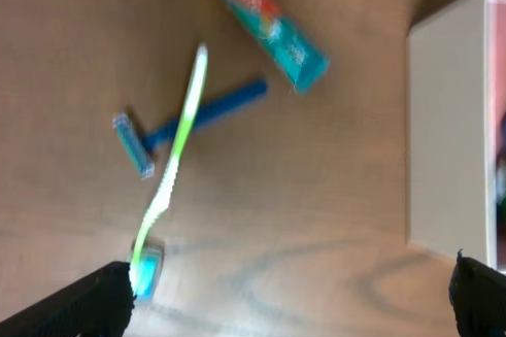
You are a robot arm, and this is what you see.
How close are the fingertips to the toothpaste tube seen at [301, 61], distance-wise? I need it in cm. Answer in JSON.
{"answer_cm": 20}
